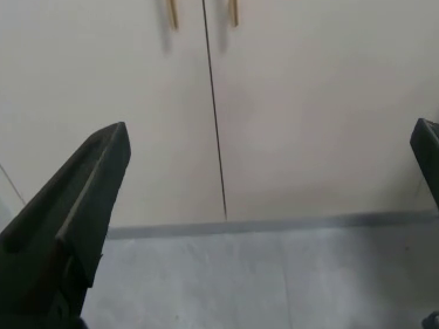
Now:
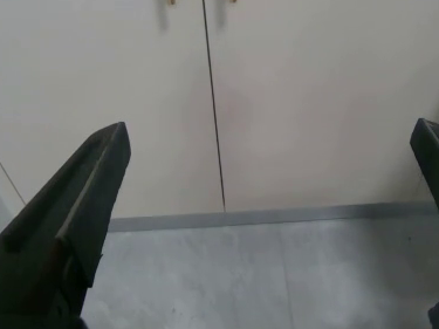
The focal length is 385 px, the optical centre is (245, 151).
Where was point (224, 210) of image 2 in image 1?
[225, 218]
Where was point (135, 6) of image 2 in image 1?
[139, 26]
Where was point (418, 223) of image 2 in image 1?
[416, 230]
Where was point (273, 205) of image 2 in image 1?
[273, 214]
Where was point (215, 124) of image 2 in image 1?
[217, 138]
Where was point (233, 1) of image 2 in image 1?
[235, 23]
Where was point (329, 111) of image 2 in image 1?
[328, 125]
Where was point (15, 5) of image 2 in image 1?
[23, 26]
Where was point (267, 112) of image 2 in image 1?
[267, 126]
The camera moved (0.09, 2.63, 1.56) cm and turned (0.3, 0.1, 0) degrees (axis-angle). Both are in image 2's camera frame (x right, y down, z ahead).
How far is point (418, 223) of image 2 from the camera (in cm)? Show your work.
Same point in image 1: (416, 230)
Lens distortion: small
With the camera's turn undone = (416, 230) rotated by (-0.3, -0.1, 0) degrees = (415, 232)
Disparity in y = 232 − 223 = 9 px, too small to triangulate
Depth ≈ 90.5 cm
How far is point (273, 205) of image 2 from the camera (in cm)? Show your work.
Same point in image 1: (273, 214)
Lens distortion: small
With the camera's turn undone = (273, 214) rotated by (-0.3, -0.1, 0) degrees = (272, 216)
Disparity in y = 216 − 205 = 11 px
Pixels from centre = 216 − 151 = 65 px
Depth = (focal length × move down − pixels from centre × move ahead) ÷ disparity = (385 × 2.63 − 65 × 1.56) ÷ 11 = (1012.55 − 101.4) ÷ 11 = 911.15 ÷ 11 = 82.8 cm
